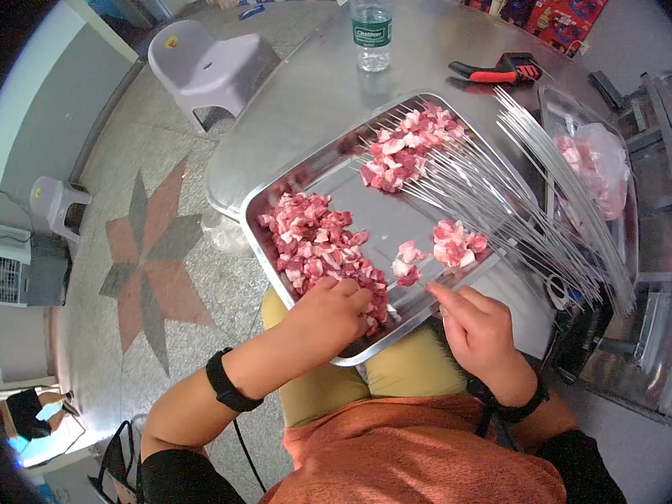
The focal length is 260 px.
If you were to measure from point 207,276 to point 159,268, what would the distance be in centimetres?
34.7

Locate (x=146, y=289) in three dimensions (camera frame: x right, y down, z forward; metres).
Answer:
(-0.976, 0.184, 1.050)

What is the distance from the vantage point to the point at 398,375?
1.204 ft

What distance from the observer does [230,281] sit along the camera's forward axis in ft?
3.064

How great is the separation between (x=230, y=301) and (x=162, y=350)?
20.93 inches

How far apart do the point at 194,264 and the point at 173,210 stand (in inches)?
12.50

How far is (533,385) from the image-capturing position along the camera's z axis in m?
0.194

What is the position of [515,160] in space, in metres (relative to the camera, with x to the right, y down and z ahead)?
(0.313, -0.165, 0.355)

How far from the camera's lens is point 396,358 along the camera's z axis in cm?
36.5

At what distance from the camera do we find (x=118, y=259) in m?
1.163

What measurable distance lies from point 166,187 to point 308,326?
128.8 cm

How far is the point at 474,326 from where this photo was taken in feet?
0.635

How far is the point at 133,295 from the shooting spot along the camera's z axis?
1074 mm

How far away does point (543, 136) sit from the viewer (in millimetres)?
271

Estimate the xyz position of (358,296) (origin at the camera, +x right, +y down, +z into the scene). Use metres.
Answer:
(0.023, 0.047, 0.270)

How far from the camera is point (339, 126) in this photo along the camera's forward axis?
382mm
